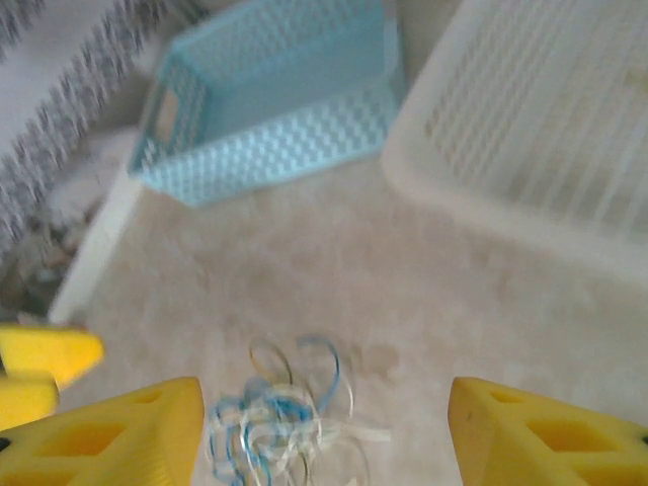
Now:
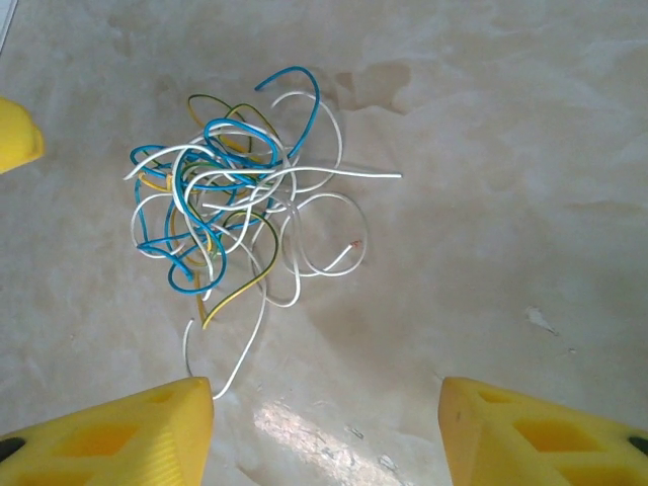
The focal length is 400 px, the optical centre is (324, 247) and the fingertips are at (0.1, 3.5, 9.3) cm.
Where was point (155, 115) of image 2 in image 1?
[223, 343]
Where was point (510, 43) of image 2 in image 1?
[461, 351]
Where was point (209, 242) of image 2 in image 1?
[260, 469]
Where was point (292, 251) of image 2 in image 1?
[316, 480]
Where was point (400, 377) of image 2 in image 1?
out of view
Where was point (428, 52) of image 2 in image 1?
[410, 344]
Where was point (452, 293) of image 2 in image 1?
out of view
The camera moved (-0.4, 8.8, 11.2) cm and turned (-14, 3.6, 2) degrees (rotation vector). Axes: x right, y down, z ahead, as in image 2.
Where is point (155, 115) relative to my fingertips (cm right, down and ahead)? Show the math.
Match in image 1: (223, 343)
Lens distortion: small
Without the rotation = (223, 343) rotated by (14, -3.6, -2) degrees = (201, 248)
Parallax in y = 248 - 115 = 133 px
Pixels from centre = 248 - 247 = 1 px
Depth = (focal length * move down - pixels from centre * move ahead) / parallax = (400 * 8.8 - 1 * 11.2) / 133 = (3520 - 11.2) / 133 = 3508.8 / 133 = 26.4 cm
Right of the camera ~ -11.3 cm
Down from the camera ~ -8.8 cm
From the fingertips = (right, down, depth) - fingertips = (-11.3, -8.8, 26.4) - (0.1, 3.5, 9.3) = (-11.4, -12.3, 17.1) cm
If I closed now, would that point be between the fingertips? no
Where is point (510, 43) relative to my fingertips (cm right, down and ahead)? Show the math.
Match in image 1: (461, 351)
Lens distortion: small
Without the rotation = (461, 351) rotated by (14, -3.6, -2) degrees = (431, 246)
Parallax in y = 246 - 43 = 203 px
Pixels from centre = 246 - 247 = -1 px
Depth = (focal length * move down - pixels from centre * move ahead) / parallax = (400 * 8.8 - (-1) * 11.2) / 203 = (3520 - (-11.2)) / 203 = 3531.2 / 203 = 17.4 cm
Right of the camera ~ 8.2 cm
Down from the camera ~ -9.0 cm
From the fingertips = (right, down, depth) - fingertips = (8.2, -9.0, 17.4) - (0.1, 3.5, 9.3) = (8.1, -12.5, 8.1) cm
If I closed now, would that point be between the fingertips? no
